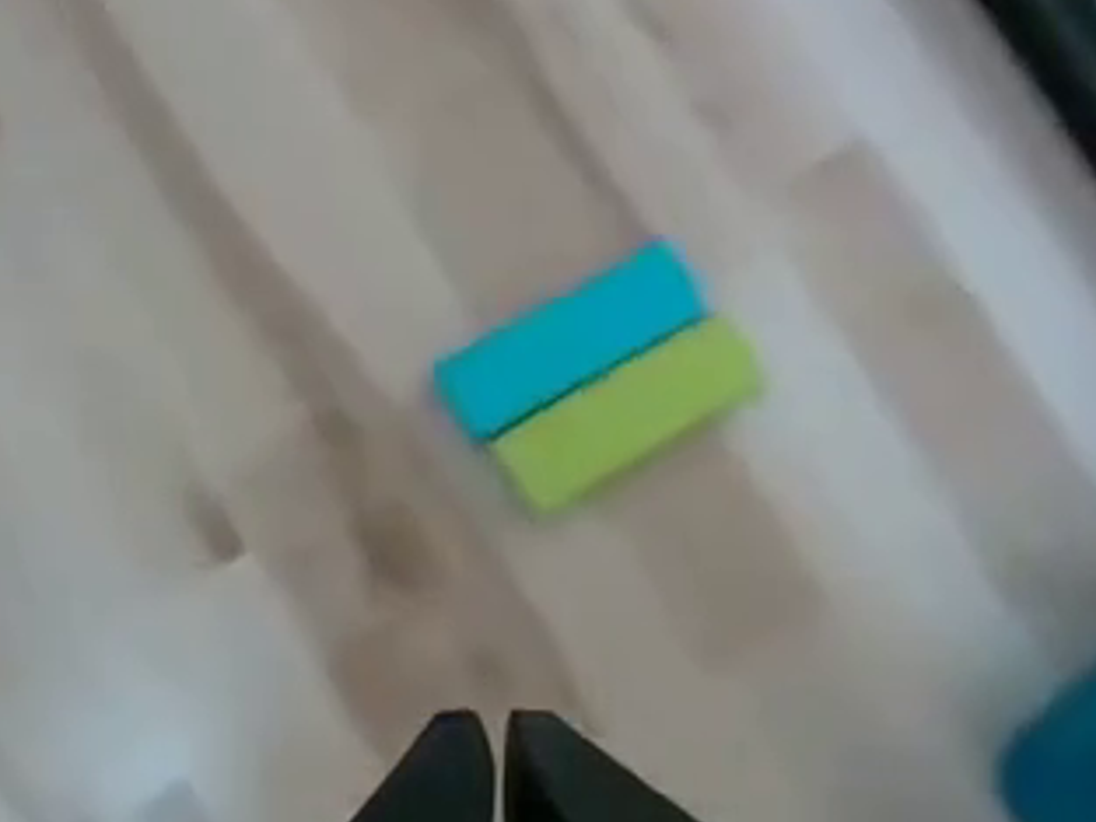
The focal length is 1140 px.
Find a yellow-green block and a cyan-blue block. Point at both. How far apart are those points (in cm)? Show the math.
Yellow-green block: at (611, 424), depth ≈ 30.7 cm
Cyan-blue block: at (635, 306), depth ≈ 31.2 cm
Difference across the image ≈ 3.4 cm
Depth difference = 31.2 - 30.7 = 0.5 cm
Straight-line distance = √(difference across the image² + depth difference²) = √(3.4² + 0.5²) = 3.4 cm
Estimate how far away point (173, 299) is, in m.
0.320
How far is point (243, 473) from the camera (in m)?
0.314
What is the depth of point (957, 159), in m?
0.337
